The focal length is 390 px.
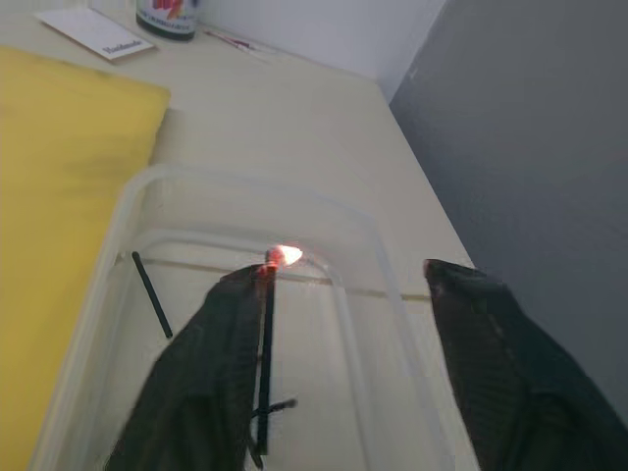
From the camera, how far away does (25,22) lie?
33.0 centimetres

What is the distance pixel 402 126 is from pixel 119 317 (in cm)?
47.0

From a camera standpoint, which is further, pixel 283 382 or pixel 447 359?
pixel 283 382

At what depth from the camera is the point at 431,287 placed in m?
0.10

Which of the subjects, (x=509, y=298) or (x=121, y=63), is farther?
(x=121, y=63)

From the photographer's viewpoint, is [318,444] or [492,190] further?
[492,190]

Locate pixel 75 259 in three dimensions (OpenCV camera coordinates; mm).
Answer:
(-118, 14, 185)

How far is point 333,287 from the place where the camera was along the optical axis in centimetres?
24.3

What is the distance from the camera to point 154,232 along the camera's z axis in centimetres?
21.4

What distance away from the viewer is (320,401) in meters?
0.19

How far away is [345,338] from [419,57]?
45.4cm

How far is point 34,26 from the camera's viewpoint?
332mm

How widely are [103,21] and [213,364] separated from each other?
0.44 metres

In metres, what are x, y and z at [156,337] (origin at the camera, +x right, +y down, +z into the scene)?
(-0.074, 0.050, 0.177)

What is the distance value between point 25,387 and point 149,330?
50mm

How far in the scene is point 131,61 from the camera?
0.35 metres

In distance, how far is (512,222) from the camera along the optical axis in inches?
14.29
